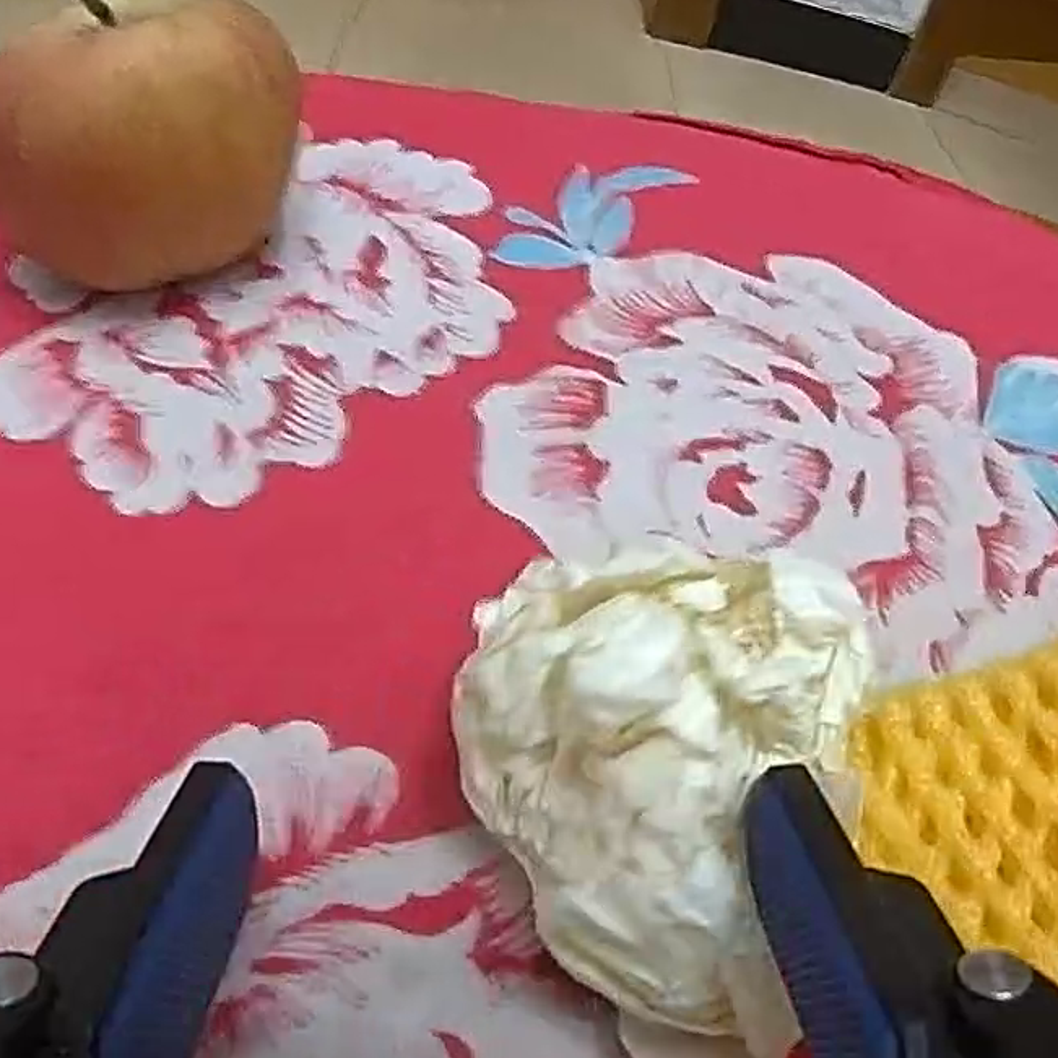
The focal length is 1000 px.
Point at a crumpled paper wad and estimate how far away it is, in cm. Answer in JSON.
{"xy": [665, 769], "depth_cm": 11.7}
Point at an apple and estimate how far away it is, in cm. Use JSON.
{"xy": [137, 135], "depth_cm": 16.7}
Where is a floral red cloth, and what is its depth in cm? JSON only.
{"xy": [5, 589], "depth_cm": 15.6}
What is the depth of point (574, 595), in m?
0.13
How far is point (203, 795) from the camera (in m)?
0.11
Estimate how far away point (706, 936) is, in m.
0.11
